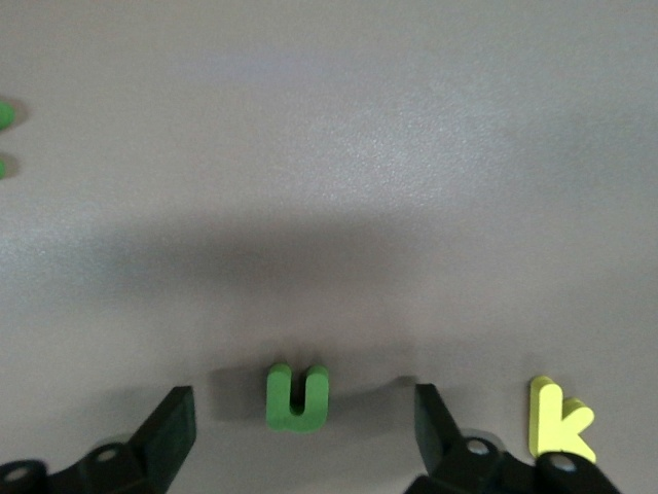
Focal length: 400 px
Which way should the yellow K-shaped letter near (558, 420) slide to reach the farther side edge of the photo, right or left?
Left.
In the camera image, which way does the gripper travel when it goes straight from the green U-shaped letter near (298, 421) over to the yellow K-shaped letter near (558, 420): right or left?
Right.
